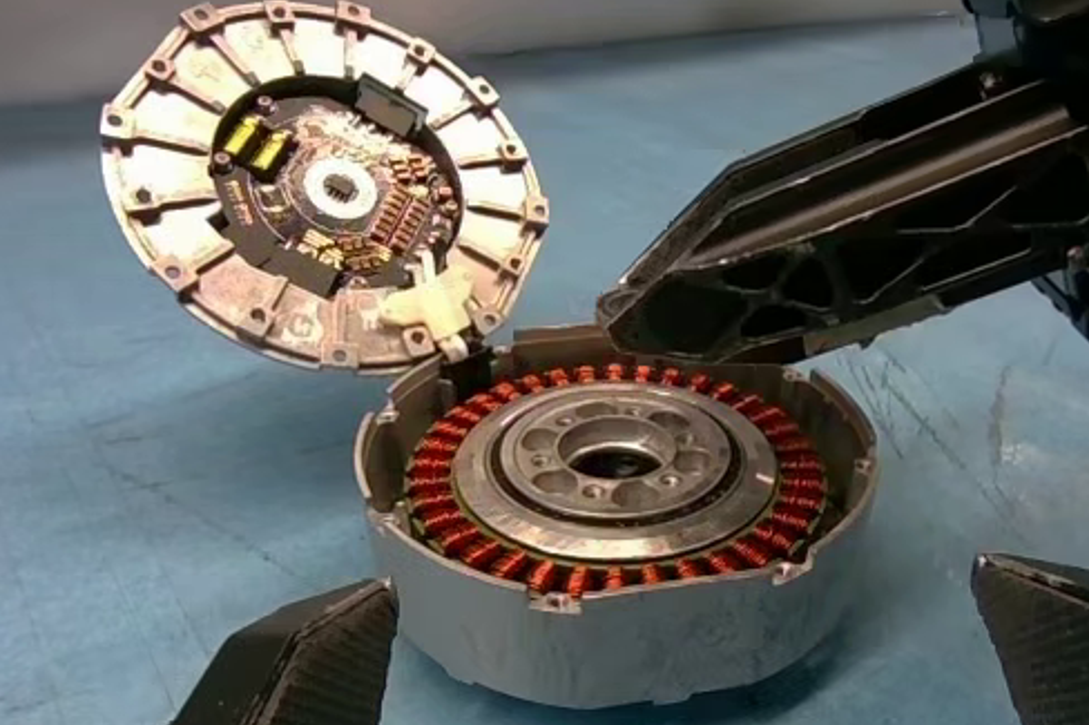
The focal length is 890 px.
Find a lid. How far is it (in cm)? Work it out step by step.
Position in the image: (317, 181)
Edge pixels: (142, 64), (508, 313)
Size in pixels = sqrt((508 - 142)^2 + (313 - 64)^2) = 443 px
Physical size: about 8.5 cm
Depth = focal length * physical size / size in pixels = 890 * 8.5 / 443 = 17.1 cm
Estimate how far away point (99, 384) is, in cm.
24.3
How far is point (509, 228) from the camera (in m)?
0.20
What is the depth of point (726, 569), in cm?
14.3
